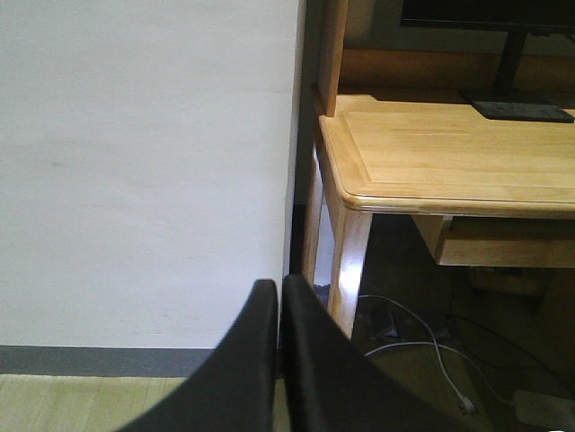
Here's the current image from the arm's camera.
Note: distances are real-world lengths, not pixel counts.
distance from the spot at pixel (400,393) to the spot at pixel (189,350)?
roughly 103.7 cm
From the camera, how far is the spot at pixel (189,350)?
Its depth is about 102.9 cm.
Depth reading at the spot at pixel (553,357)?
Roughly 129.2 cm.
